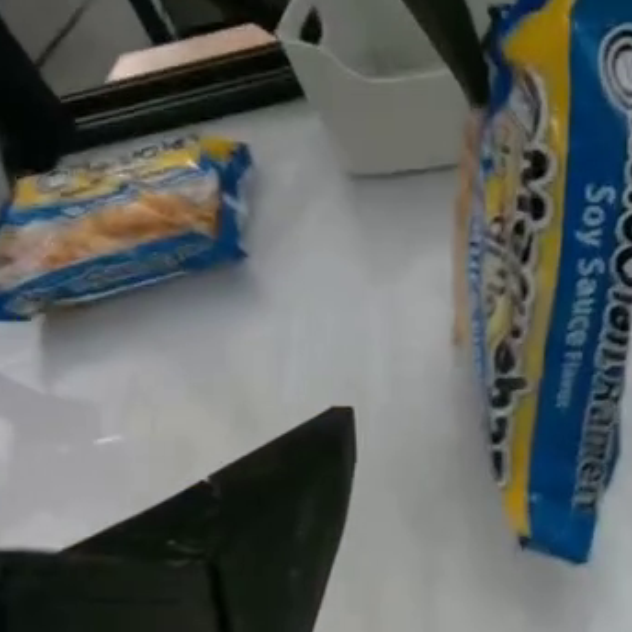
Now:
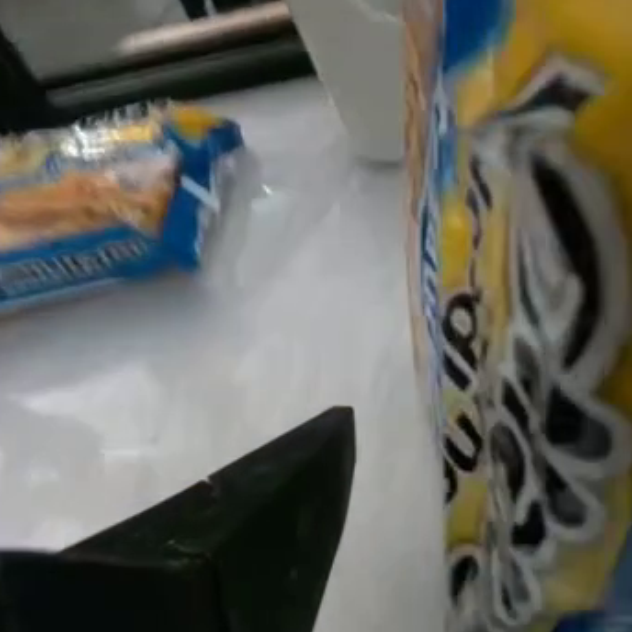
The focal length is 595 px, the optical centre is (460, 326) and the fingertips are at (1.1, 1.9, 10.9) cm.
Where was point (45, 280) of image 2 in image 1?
[138, 274]
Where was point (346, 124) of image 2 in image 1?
[336, 148]
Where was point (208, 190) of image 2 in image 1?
[238, 200]
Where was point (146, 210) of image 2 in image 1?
[207, 220]
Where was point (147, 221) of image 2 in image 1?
[210, 228]
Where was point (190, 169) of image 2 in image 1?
[225, 186]
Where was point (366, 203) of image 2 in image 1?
[355, 205]
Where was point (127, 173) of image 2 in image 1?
[185, 192]
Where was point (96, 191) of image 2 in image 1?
[170, 208]
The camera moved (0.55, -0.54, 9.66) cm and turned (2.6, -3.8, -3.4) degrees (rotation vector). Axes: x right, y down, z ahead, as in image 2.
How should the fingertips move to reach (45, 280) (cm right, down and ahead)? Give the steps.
Match in image 1: (138, 274)
Lens distortion: small
Corrected for the turn = (138, 274) rotated by (-2.6, 3.8, 3.4) degrees = (191, 285)
Disparity in x = 191 − 45 = 146 px
Pixels from centre = 191 − 460 = -269 px
Depth = (focal length × move right − pixels from centre × move ahead) ÷ disparity = (595 × 0.55 − (-269) × 9.66) ÷ 146 = (327.25 − (-2598.54)) ÷ 146 = 2925.79 ÷ 146 = 20.0 cm
Right of the camera ≈ -14.1 cm
Down from the camera ≈ -1.6 cm
From the fingertips = (right, down, depth) − fingertips = (-14.1, -1.6, 20.0) − (1.1, 1.9, 10.9) = (-15.2, -3.5, 9.1) cm
Between the fingers? no
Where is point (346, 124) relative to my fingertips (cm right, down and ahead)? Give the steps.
Match in image 1: (336, 148)
Lens distortion: small
Corrected for the turn = (336, 148) rotated by (-2.6, 3.8, 3.4) degrees = (388, 173)
Disparity in y = 173 − 124 = 49 px
Pixels from centre = 173 − 326 = -153 px
Depth = (focal length × move down − pixels from centre × move ahead) ÷ disparity = (595 × (-0.54) − (-153) × 9.66) ÷ 49 = (-321.3 − (-1477.98)) ÷ 49 = 1156.68 ÷ 49 = 23.6 cm
Right of the camera = (x − centre x) × depth ÷ focal length = (346 − 460) × 23.6 ÷ 595 = -4.5 cm
Down from the camera = (y − centre y) × depth ÷ focal length = (124 − 326) × 23.6 ÷ 595 = -8.0 cm
From the fingertips = (right, down, depth) − fingertips = (-4.5, -8.0, 23.6) − (1.1, 1.9, 10.9) = (-5.6, -9.9, 12.7) cm
Between the fingers? no
